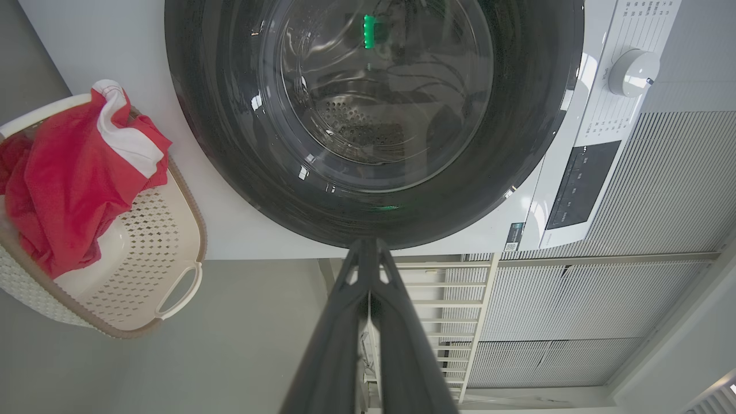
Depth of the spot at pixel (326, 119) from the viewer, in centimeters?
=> 44.2 centimeters
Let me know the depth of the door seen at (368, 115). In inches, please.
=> 17.1 inches
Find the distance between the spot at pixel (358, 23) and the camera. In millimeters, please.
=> 368 millimeters
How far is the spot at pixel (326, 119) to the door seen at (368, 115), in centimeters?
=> 6.7 centimeters
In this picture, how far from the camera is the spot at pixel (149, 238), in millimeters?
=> 475 millimeters
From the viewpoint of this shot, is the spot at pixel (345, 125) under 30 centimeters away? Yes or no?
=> No
